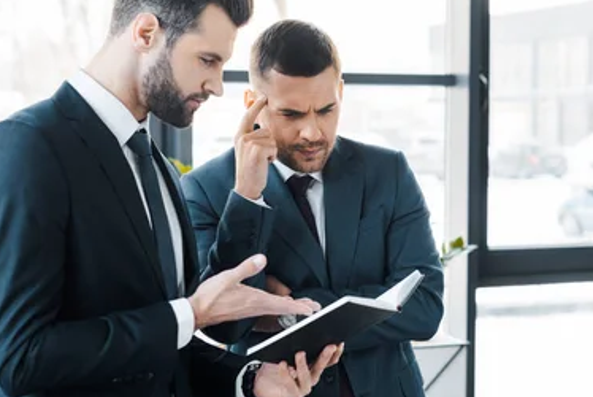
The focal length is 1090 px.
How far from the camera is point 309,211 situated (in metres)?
2.12

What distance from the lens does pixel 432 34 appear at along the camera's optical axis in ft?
12.7

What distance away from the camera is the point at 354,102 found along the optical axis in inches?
150

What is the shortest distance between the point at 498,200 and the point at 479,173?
8.2 inches

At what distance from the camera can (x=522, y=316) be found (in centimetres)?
408

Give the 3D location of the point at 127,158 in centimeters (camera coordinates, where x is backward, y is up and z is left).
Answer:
(-171, 6, 26)

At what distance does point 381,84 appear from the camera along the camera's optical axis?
3798 mm

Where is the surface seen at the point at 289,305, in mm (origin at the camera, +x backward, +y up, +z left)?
(-1758, -173, 11)

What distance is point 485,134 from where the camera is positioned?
384cm

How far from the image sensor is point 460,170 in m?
3.86

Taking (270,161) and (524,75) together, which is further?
(524,75)

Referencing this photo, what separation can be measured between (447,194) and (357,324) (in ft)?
7.31

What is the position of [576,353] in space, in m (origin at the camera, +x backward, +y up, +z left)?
(-4.18, -0.60, -1.09)

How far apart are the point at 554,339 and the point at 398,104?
1119mm

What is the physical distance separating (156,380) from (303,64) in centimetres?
70

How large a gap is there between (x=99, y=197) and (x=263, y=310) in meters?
0.31

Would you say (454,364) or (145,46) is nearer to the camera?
(145,46)

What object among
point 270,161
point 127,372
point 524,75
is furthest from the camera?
point 524,75

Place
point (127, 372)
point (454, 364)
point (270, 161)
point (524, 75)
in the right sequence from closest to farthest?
point (127, 372), point (270, 161), point (454, 364), point (524, 75)

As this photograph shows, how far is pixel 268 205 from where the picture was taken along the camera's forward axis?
205cm

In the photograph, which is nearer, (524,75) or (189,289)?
(189,289)

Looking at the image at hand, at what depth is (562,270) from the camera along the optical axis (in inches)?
160

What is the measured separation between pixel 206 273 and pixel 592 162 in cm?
249
